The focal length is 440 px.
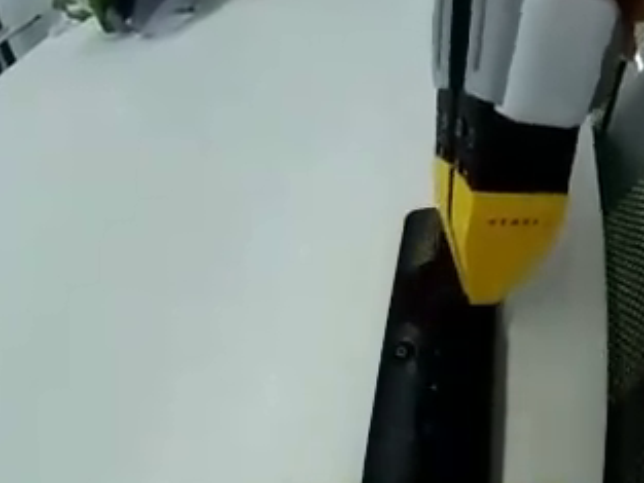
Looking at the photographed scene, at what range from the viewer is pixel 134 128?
12.58 inches

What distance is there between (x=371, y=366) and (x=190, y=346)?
7.8 centimetres

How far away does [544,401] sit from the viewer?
0.124 metres

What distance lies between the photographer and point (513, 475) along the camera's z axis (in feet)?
0.366

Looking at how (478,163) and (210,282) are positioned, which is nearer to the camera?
(478,163)

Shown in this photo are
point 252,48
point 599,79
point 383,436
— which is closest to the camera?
point 599,79

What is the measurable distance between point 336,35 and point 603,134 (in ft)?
0.809

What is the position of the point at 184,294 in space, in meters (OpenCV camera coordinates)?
(-0.065, 0.023, 0.195)

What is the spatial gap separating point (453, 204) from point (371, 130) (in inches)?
5.67

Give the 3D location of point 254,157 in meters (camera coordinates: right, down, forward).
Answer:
(-0.041, -0.050, 0.254)

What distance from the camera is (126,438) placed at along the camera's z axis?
6.02 inches

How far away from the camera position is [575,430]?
11.4cm

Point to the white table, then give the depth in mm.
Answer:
[116, 325], 192 mm

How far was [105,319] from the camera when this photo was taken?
19.6cm

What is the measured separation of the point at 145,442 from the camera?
0.493 feet

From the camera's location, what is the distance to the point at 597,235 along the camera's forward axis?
16.1cm

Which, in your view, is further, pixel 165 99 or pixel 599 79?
pixel 165 99
